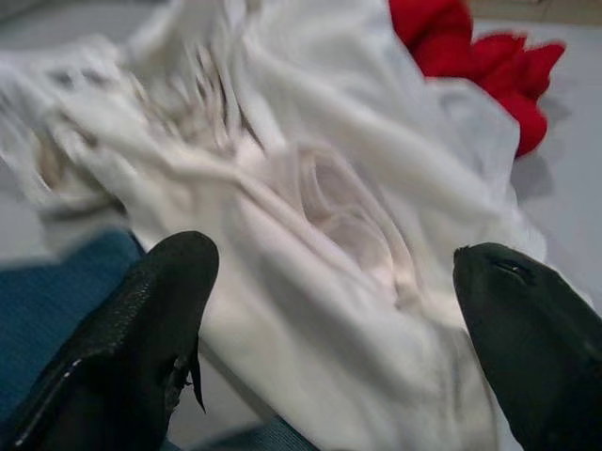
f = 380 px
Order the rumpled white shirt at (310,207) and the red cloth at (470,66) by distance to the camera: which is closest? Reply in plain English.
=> The rumpled white shirt is closer.
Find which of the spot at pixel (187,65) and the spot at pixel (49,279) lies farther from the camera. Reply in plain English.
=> My answer is the spot at pixel (187,65).
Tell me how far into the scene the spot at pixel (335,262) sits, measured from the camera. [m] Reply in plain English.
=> 0.128 metres or so.
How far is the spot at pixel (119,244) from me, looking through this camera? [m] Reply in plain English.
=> Around 0.170 metres.
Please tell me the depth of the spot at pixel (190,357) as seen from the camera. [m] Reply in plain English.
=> 0.084 metres.
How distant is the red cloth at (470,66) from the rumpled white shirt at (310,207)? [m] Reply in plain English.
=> Roughly 0.113 metres in a straight line.
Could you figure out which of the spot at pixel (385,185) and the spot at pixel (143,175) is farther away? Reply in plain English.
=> It would be the spot at pixel (143,175).
